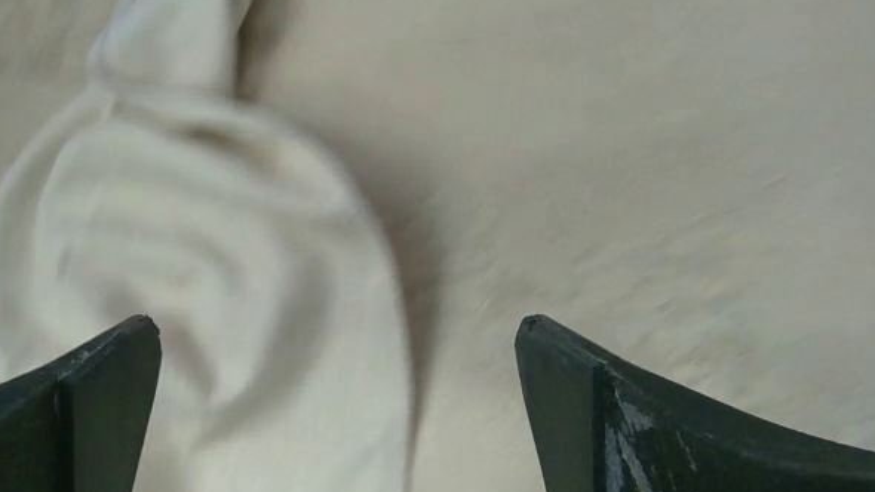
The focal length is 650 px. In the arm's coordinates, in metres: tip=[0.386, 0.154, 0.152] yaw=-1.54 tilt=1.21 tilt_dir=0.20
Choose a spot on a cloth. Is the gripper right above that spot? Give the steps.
Cloth: at (177, 211)
Where the gripper would land: (475, 382)
Gap right in the image ≈ -0.133 m
Gap up in the image ≈ 0.085 m
Image right, in the arm's axes = (cos(yaw), sin(yaw)) = (cos(-1.54), sin(-1.54)) = (0.031, -1.000)
Image up, in the arm's axes = (-sin(yaw), cos(yaw)) = (1.000, 0.031)
Move = gap right × image right + gap up × image up = -0.133 × (0.031, -1.000) + 0.085 × (1.000, 0.031) = (0.081, 0.136) m
Target = tip + move = (0.386, 0.154) + (0.081, 0.136) = (0.467, 0.290) m
Distance to move = √(0.081² + 0.136²) = 0.158 m
Lined up (within 0.02 m)? 0.158 ≥ 0.02, so no
